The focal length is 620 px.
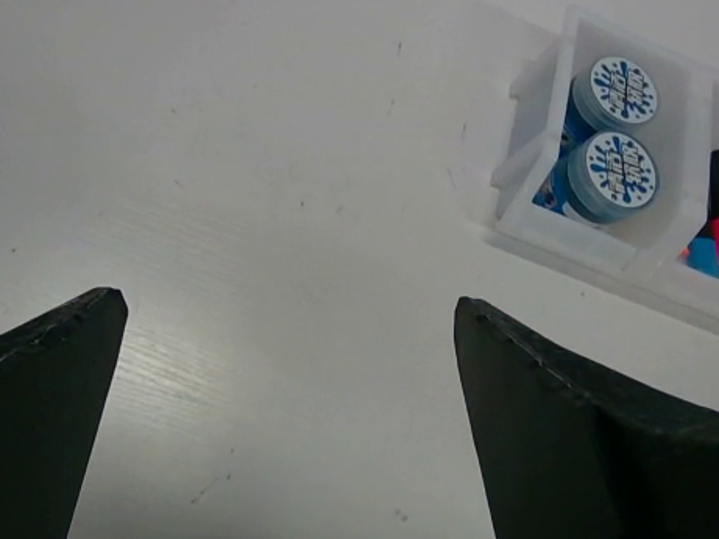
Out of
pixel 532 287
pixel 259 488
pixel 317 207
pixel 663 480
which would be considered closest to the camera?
pixel 663 480

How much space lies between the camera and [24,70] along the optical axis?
15.84 inches

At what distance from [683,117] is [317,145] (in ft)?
0.92

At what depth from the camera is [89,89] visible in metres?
0.41

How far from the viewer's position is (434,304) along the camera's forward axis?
0.45 metres

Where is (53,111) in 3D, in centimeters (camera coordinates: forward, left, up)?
(40.2, 21.1, 10.9)

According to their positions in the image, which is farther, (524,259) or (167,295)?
(524,259)

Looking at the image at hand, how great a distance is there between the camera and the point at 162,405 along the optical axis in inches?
14.91

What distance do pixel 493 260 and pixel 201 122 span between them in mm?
243

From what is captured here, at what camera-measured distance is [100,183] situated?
1.313 feet

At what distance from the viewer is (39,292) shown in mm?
372

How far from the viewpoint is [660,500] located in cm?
6.5

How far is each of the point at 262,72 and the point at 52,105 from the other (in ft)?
0.51

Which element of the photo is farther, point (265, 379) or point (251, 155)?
point (251, 155)

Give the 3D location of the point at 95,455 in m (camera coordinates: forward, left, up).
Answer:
(0.360, 0.158, -0.112)

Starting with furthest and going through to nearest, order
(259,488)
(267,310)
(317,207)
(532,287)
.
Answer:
(532,287) → (317,207) → (267,310) → (259,488)

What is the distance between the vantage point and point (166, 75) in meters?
0.43

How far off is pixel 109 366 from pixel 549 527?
100mm

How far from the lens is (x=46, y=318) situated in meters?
0.12

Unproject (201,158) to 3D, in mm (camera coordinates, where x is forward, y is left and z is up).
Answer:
(427, 112, 80)

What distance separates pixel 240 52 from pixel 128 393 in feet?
0.87

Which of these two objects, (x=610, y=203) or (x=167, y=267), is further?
(x=610, y=203)
